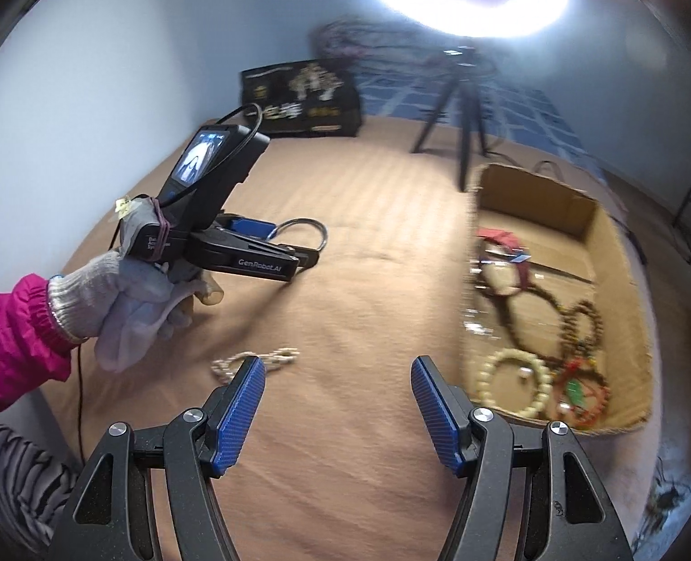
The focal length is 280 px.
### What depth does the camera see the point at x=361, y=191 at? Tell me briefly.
That's 34.8 centimeters.

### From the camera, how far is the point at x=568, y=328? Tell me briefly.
19.1 centimeters, roughly.

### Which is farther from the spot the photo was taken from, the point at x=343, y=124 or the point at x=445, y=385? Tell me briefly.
I'd go with the point at x=343, y=124.

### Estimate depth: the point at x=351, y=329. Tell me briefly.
That's 22.9 centimeters.

